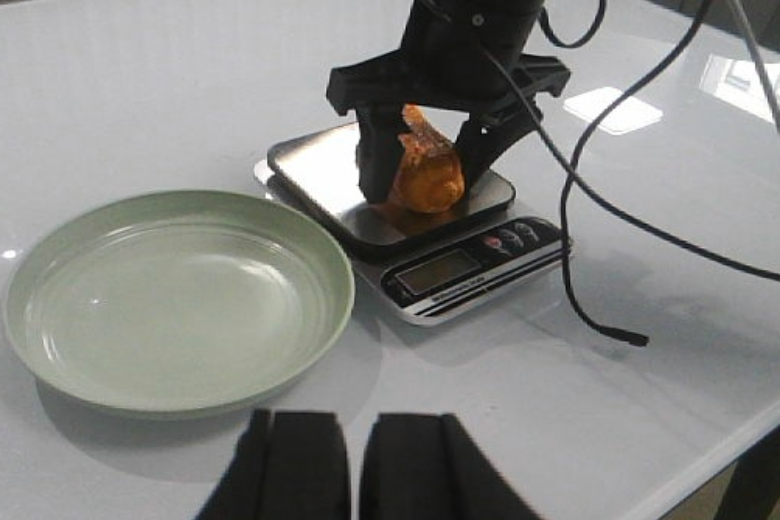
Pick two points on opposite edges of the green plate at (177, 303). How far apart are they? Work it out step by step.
Actual size ≈ 19.1 cm
Edge pixels: (5, 304), (351, 304)
Size in pixels = 351 − 5 = 346 px
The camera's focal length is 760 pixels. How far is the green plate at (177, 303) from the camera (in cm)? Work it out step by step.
Distance = focal length × actual size ÷ size in pixels = 760 × 19.1 ÷ 346 = 42.0 cm
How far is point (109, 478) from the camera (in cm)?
37.3
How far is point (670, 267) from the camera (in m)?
0.535
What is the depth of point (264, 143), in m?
0.634
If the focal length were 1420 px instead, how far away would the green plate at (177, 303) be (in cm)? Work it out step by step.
Distance = focal length × actual size ÷ size in pixels = 1420 × 19.1 ÷ 346 = 78.4 cm
